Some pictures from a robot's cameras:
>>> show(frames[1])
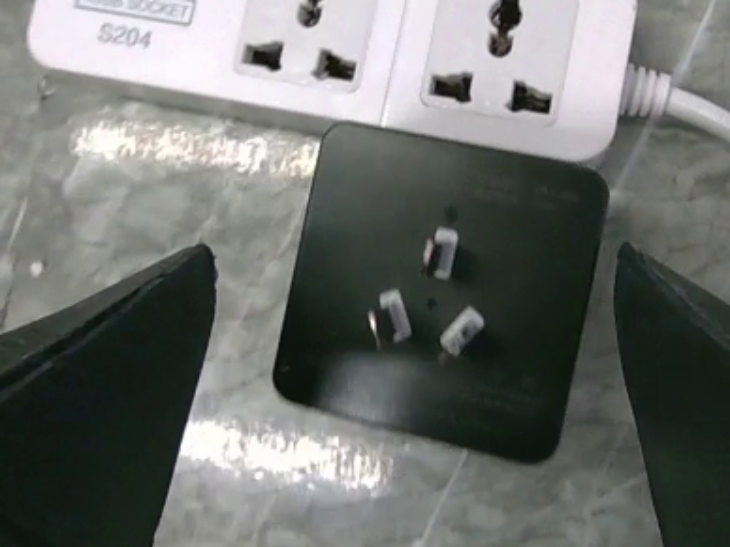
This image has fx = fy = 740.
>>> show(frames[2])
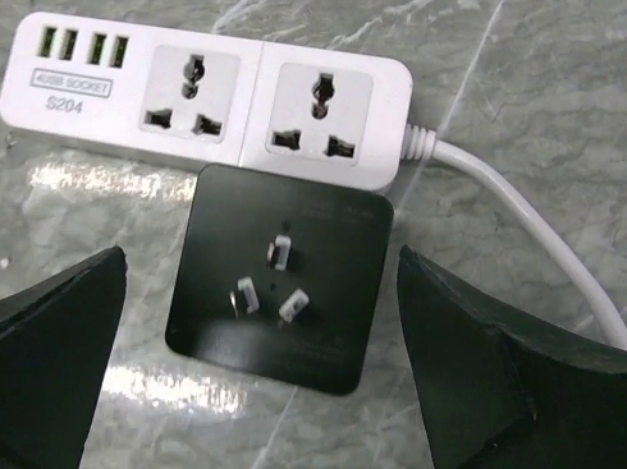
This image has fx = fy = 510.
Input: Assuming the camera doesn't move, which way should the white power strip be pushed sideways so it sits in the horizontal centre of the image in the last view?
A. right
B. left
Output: A
